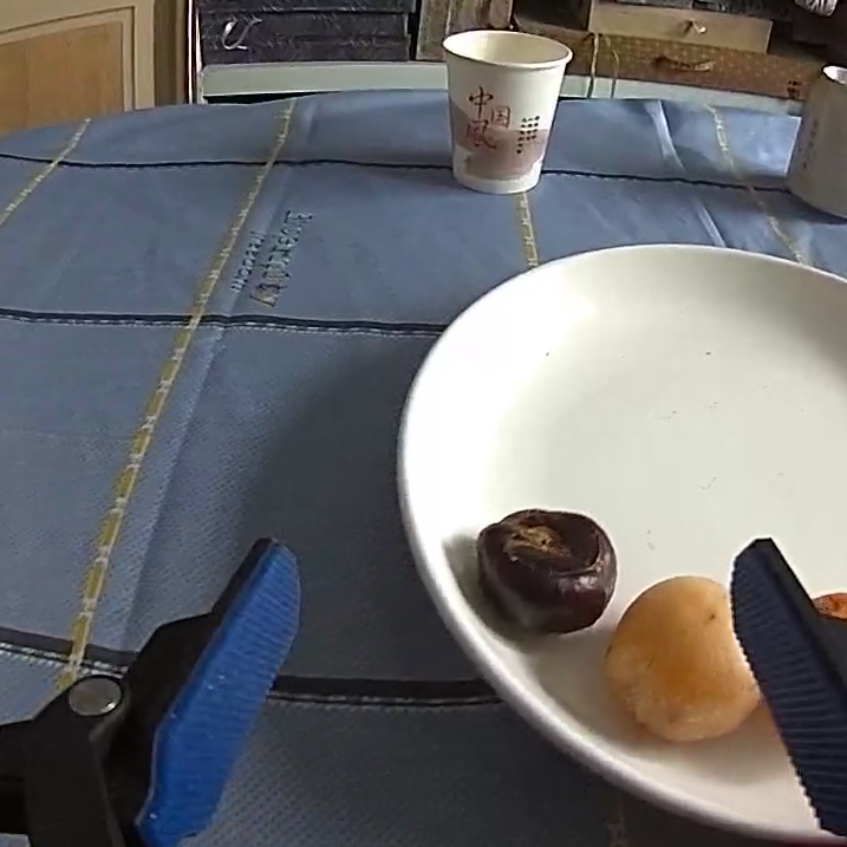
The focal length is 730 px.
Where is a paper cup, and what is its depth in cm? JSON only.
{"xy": [507, 77], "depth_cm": 36.5}
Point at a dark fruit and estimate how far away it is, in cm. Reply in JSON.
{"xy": [546, 567], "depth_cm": 18.6}
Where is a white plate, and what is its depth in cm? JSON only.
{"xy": [710, 402], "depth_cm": 28.7}
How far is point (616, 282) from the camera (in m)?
0.306
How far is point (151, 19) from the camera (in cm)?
96.5
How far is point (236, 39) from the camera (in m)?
1.129
